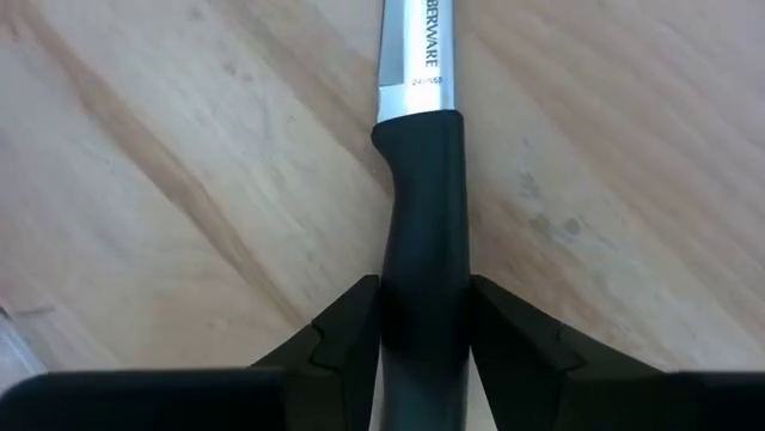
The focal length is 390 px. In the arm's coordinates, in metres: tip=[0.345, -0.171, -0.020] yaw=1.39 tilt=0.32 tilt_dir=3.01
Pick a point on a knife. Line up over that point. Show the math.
Knife: at (421, 180)
Going straight down, the gripper lands at: (421, 287)
Error right in the image ≈ -0.002 m
Error up in the image ≈ 0.028 m
Image right, in the arm's axes = (cos(yaw), sin(yaw)) = (cos(1.39), sin(1.39)) = (0.180, 0.984)
Image up, in the arm's axes = (-sin(yaw), cos(yaw)) = (-0.984, 0.180)
Move = error right × image right + error up × image up = -0.002 × (0.180, 0.984) + 0.028 × (-0.984, 0.180) = (-0.028, 0.003) m
Goal = tip + move = (0.345, -0.171) + (-0.028, 0.003) = (0.317, -0.168) m
Distance to move = √((-0.028)² + 0.003²) = 0.028 m
Lined up before moving (within 0.02 m)? 0.028 ≥ 0.02, so no
